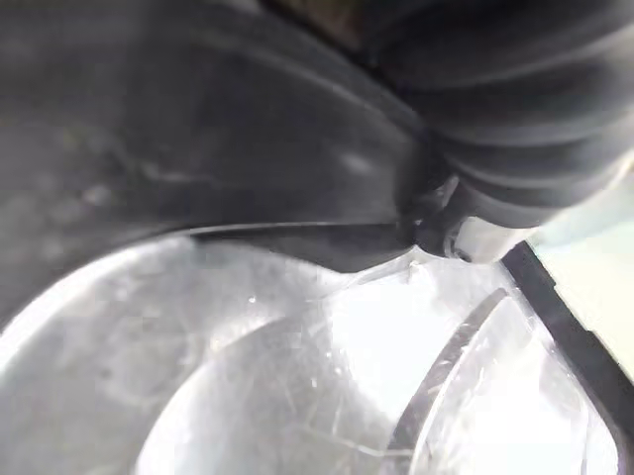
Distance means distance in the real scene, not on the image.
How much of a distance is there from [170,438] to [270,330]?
40mm

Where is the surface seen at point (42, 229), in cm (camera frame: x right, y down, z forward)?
(-6.5, -0.6, 7.1)

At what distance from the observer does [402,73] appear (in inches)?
2.40

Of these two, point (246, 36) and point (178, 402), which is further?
point (178, 402)

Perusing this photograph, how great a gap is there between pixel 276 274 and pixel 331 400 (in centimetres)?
4.7

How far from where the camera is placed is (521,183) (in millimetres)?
65

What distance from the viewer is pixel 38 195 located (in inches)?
2.66

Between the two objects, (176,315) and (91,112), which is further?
(176,315)

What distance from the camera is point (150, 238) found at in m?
0.09

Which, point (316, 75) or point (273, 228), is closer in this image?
point (316, 75)

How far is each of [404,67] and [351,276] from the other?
74 mm

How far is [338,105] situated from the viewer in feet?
0.23

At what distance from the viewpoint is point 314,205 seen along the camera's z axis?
0.300ft

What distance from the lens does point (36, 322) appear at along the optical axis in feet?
0.25

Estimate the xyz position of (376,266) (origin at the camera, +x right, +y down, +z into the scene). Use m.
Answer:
(0.021, 0.005, 0.123)

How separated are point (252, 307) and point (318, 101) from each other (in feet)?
0.21

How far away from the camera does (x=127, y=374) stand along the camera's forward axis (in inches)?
3.29

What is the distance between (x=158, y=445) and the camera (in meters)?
0.08

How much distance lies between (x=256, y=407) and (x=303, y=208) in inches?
2.44

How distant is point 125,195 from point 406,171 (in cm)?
7.5

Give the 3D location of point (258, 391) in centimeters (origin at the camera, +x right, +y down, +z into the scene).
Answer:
(-2.1, 4.2, 9.7)
